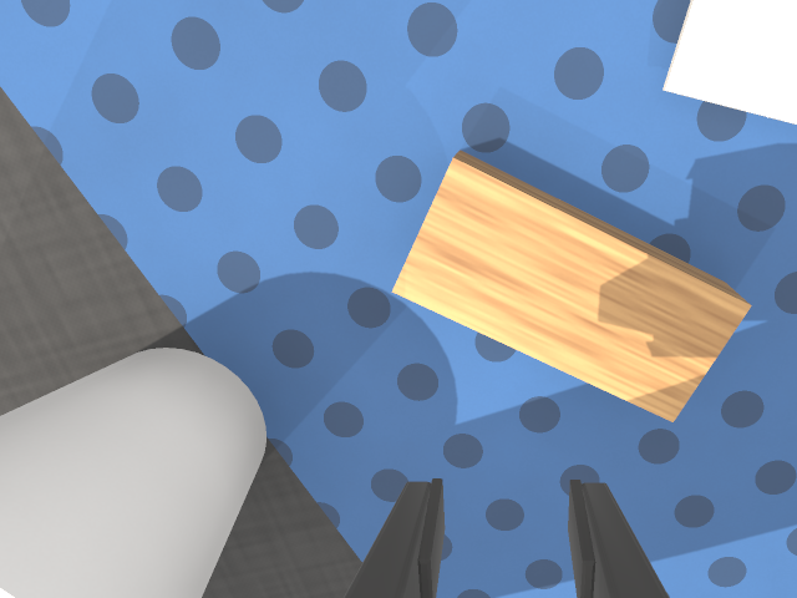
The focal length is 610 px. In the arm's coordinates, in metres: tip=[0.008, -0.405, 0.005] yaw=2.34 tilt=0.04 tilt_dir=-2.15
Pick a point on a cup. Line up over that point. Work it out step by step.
Cup: at (110, 482)
Going straight down, the gripper lands at: (508, 335)
Offset right in the image ≈ -0.087 m
Offset up in the image ≈ -0.015 m
Image right, in the arm's axes = (cos(yaw), sin(yaw)) = (cos(2.34), sin(2.34)) = (-0.696, 0.718)
Image up, in the arm's axes = (-sin(yaw), cos(yaw)) = (-0.718, -0.696)
Move = offset right * image right + offset up * image up = -0.087 * (-0.696, 0.718) + (-0.015) * (-0.718, -0.696) = (0.071, -0.052) m
Goal = tip + move = (0.008, -0.405) + (0.071, -0.052) = (0.079, -0.457) m
Length of the move = sqrt(0.071^2 + (-0.052)^2) = 0.088 m
Lined up to begin with (within 0.02 m)? 0.088 >= 0.02, so no
